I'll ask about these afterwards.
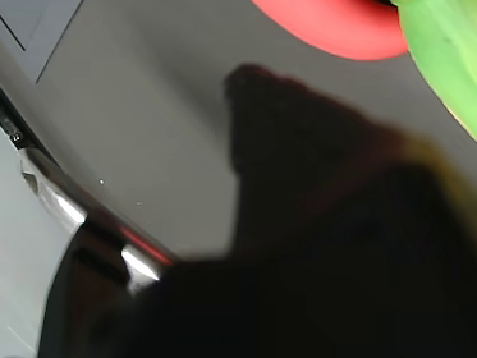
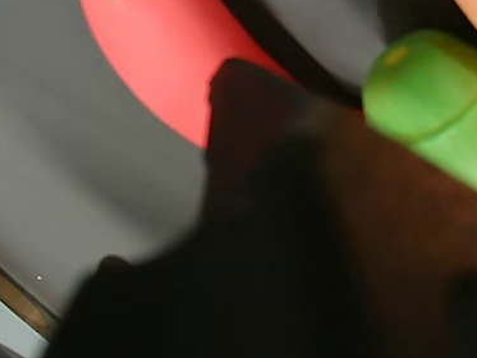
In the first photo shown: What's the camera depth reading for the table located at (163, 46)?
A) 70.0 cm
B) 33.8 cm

B) 33.8 cm

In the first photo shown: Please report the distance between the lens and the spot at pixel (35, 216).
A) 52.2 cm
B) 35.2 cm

A) 52.2 cm

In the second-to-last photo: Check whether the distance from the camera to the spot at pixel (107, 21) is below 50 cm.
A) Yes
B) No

A) Yes

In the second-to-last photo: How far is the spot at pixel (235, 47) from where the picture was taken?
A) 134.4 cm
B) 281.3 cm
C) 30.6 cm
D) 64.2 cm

C) 30.6 cm

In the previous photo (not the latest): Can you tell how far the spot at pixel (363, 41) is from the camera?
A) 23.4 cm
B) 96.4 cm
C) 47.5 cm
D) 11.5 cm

A) 23.4 cm

